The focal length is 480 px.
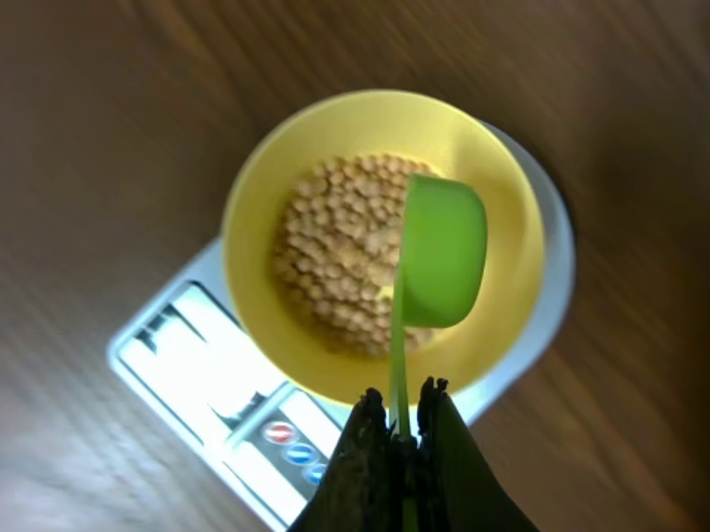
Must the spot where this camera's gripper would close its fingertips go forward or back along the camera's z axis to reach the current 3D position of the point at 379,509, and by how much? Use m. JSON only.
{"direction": "back", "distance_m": 0.034}

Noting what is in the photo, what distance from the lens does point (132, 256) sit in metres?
0.26

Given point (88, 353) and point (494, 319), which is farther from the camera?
point (88, 353)

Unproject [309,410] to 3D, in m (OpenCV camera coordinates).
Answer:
(-0.021, 0.070, 0.236)

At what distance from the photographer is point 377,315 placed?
21.5 centimetres

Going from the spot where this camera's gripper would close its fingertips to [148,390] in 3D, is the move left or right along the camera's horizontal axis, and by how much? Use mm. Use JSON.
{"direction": "left", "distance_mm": 107}

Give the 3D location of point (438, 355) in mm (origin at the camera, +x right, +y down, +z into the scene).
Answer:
(36, 38, 204)

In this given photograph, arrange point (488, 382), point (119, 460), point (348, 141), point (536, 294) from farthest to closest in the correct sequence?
point (119, 460)
point (488, 382)
point (348, 141)
point (536, 294)

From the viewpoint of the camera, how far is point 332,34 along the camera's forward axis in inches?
10.31

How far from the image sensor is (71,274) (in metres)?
0.26

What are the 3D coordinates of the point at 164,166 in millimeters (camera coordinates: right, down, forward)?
(-99, -53, 259)

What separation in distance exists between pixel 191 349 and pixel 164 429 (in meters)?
0.05

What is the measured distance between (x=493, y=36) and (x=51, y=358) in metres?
0.29

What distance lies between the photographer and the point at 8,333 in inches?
10.08

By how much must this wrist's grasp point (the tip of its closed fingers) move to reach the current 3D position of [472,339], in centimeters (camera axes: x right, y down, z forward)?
(4.3, -0.4, 10.3)

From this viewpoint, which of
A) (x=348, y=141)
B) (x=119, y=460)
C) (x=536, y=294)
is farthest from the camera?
(x=119, y=460)

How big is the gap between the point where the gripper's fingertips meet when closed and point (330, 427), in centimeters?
14.9

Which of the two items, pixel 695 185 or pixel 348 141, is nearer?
pixel 348 141

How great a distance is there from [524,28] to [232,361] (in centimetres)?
23.9

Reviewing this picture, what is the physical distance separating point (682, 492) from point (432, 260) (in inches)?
9.97

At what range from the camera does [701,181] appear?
0.862ft

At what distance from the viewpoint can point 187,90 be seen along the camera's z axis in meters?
0.26

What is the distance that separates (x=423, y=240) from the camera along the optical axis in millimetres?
120

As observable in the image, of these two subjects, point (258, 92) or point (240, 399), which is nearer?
point (240, 399)

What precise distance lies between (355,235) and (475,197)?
89mm

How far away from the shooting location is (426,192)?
0.13 m

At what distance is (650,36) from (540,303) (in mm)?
179
